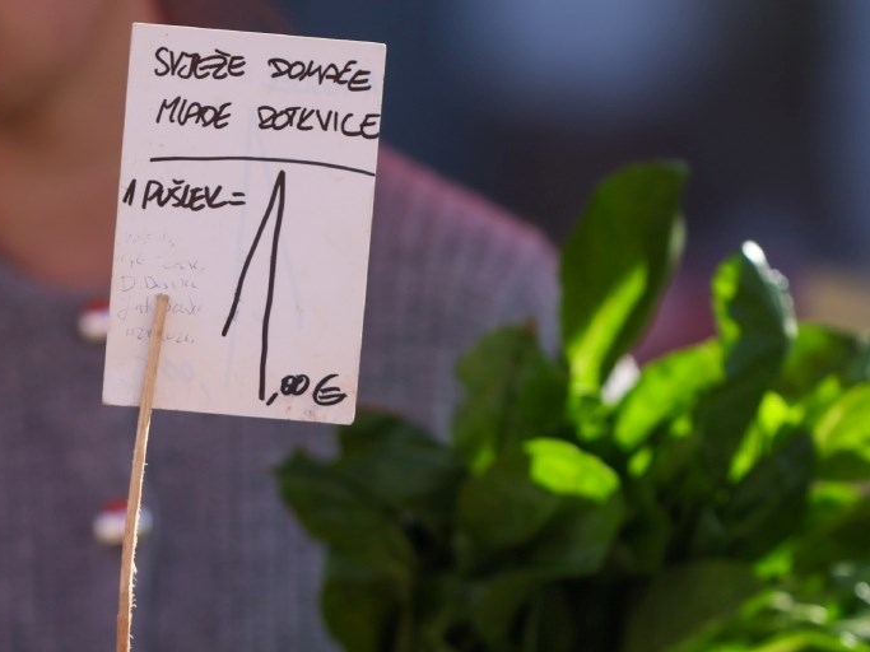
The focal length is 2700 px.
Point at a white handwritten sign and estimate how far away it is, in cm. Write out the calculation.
Position in the image: (243, 222)
Edges: (236, 413), (255, 35)
Size in pixels = √((255 − 236)² + (413 − 35)²) = 378 px
Physical size ≈ 13.7 cm
Depth = focal length × physical size ÷ size in pixels = 2700 × 13.7 ÷ 378 = 97.9 cm
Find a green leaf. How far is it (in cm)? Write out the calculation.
Position in the image: (618, 268)
Edges: (577, 390), (654, 163)
Size in pixels = √((654 − 577)² + (390 − 163)²) = 240 px
Physical size ≈ 11.5 cm
Depth = focal length × physical size ÷ size in pixels = 2700 × 11.5 ÷ 240 = 129.4 cm
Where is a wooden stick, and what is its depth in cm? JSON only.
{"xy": [130, 532], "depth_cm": 95.2}
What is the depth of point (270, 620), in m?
1.48
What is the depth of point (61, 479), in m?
1.48
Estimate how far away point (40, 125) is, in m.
1.48
